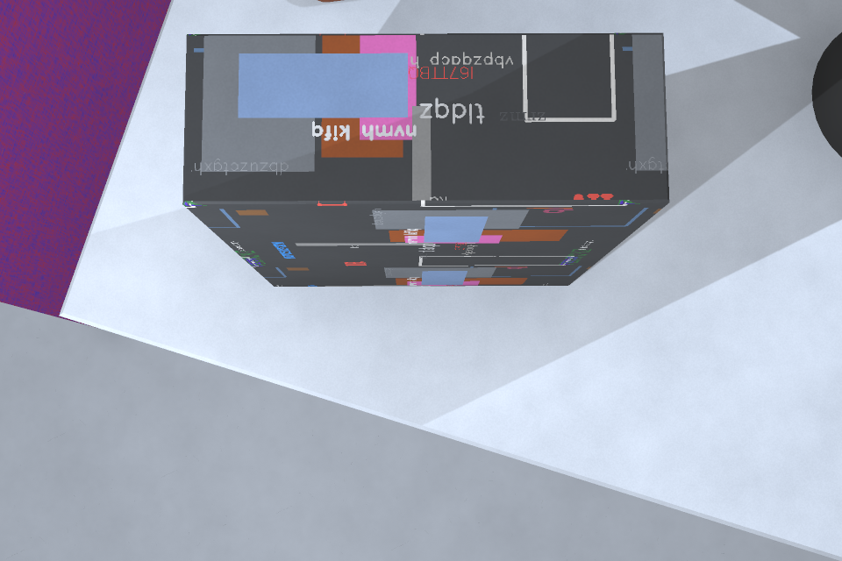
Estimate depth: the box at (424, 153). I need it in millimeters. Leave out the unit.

323

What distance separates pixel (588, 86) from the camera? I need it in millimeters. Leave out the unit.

326

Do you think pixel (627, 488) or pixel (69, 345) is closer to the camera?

pixel (627, 488)

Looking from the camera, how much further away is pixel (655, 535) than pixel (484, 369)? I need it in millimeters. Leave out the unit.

837

